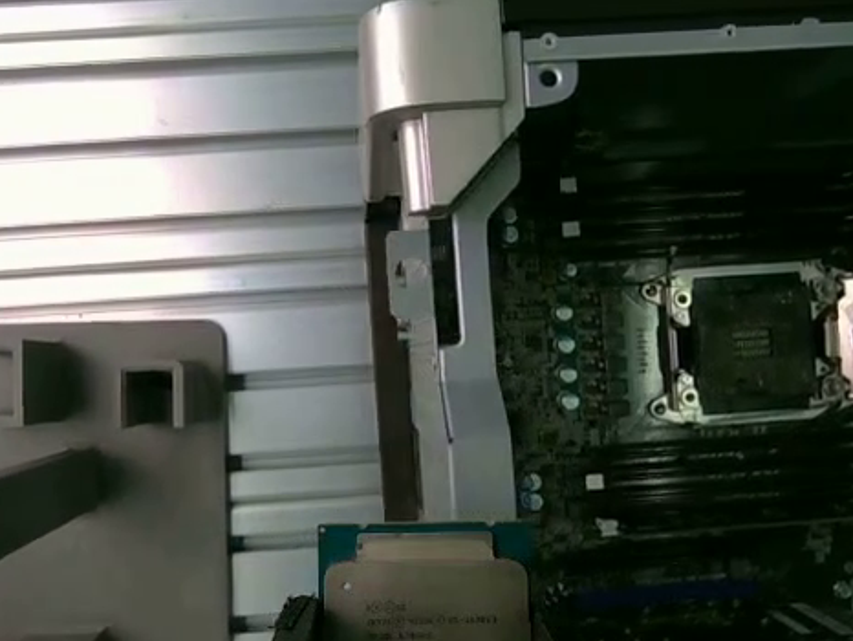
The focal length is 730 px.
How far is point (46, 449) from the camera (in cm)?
34.9
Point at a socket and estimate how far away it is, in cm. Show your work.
Position in the image: (751, 343)
Edges: (661, 349), (833, 338)
Span in the image = sqrt((833 - 661)^2 + (349 - 338)^2) = 172 px
Actual span: about 8.2 cm
Distance = focal length * actual span / span in the image = 730 * 8.2 / 172 = 34.8 cm
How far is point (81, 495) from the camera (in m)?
0.332
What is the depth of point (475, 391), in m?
0.202
